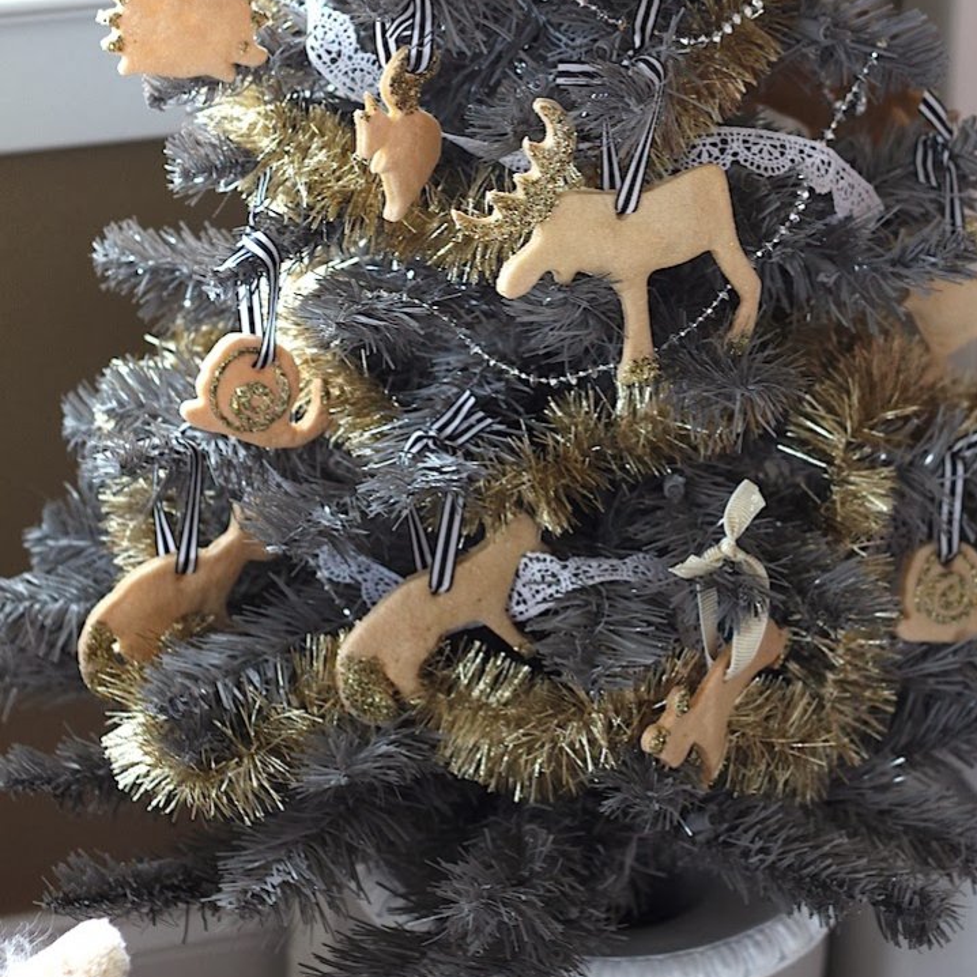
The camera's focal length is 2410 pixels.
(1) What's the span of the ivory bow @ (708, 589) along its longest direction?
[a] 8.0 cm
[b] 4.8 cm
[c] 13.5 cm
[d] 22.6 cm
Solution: [a]
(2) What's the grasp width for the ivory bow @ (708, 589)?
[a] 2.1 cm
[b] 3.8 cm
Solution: [b]
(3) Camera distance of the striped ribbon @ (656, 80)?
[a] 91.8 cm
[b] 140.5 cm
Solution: [a]
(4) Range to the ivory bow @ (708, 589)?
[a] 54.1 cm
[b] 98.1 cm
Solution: [b]
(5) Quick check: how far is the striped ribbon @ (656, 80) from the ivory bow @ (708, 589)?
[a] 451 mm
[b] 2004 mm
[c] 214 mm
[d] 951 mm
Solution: [c]
